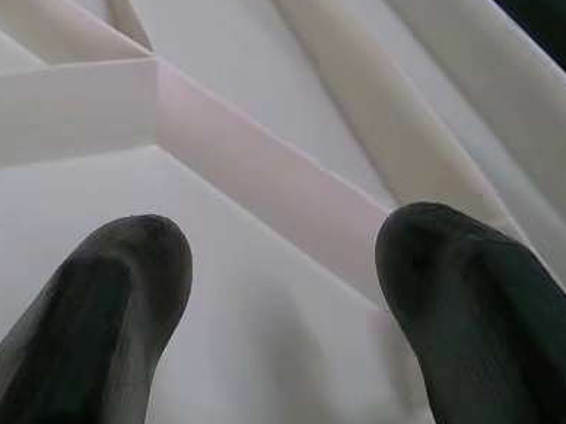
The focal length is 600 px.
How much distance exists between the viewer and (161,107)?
0.506 feet

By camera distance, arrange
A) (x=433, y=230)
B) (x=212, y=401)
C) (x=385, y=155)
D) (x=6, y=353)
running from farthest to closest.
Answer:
(x=385, y=155) > (x=212, y=401) > (x=433, y=230) > (x=6, y=353)

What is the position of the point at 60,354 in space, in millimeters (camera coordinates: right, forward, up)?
(-23, 60, -15)

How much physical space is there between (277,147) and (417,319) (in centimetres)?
6.5

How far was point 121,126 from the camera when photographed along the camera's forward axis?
155 millimetres

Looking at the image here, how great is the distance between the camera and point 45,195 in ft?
0.492

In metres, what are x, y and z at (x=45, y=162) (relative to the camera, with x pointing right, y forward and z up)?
(-0.064, 0.155, 0.013)

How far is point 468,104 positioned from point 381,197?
43mm

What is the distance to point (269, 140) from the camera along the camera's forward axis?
14.6cm

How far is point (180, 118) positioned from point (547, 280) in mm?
106

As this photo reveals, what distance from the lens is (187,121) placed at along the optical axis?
155 mm

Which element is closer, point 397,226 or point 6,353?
point 6,353

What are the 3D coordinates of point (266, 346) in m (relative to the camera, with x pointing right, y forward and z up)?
(-0.004, 0.131, -0.029)

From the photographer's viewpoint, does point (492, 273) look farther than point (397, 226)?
No

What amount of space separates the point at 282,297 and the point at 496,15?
0.105 metres

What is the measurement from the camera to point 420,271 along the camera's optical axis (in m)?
0.090

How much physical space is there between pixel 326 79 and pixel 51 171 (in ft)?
0.287

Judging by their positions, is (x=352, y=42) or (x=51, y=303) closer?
(x=51, y=303)

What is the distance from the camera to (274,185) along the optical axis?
14.9 cm

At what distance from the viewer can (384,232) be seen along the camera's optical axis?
0.103 m

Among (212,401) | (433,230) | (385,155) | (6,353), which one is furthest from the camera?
(385,155)

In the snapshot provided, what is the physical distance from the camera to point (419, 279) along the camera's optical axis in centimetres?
9.0

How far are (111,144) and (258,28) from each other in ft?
0.237
